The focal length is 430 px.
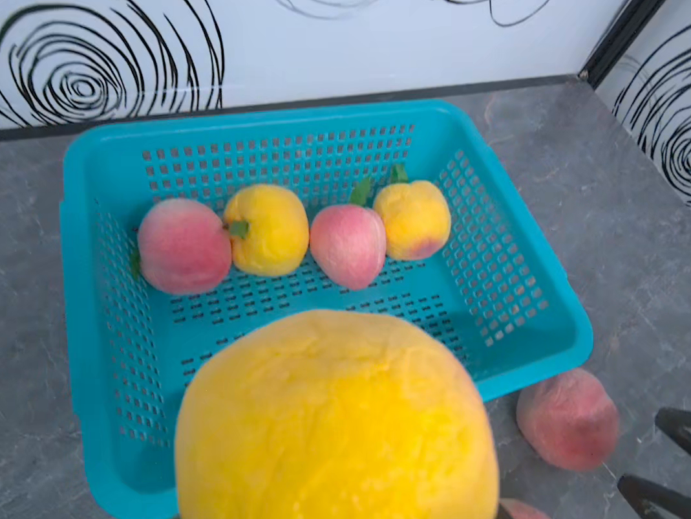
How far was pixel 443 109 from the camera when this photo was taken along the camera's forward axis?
0.425 m

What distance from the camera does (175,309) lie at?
0.378 m

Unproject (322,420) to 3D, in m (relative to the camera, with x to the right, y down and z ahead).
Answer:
(-0.004, 0.025, 0.071)

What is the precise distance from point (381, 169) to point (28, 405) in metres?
0.357

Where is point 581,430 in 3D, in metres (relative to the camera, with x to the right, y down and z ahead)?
(0.186, 0.126, 0.338)

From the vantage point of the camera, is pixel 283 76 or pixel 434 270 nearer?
pixel 434 270

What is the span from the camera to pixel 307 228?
383mm

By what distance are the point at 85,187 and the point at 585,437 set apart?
0.414 meters

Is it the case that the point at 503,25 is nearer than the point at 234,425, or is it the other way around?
the point at 234,425

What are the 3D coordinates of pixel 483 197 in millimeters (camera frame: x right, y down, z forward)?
(129, -53, 405)

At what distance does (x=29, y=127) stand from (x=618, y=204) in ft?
2.347

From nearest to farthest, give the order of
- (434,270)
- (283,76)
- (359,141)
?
1. (359,141)
2. (434,270)
3. (283,76)

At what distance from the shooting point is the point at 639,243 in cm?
55.1

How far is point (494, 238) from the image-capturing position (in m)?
0.396

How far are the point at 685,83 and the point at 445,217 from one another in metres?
0.508

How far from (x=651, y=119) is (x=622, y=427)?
50.3 cm

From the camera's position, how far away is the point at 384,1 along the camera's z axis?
52.4 centimetres

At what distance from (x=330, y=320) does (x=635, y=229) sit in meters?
0.606

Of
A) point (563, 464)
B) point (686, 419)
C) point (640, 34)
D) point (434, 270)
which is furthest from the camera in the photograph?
point (640, 34)

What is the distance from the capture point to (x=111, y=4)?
1.381 ft

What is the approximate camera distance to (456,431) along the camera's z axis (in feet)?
0.253

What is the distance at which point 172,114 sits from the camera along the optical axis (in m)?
0.530

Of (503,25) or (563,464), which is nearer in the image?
(563,464)
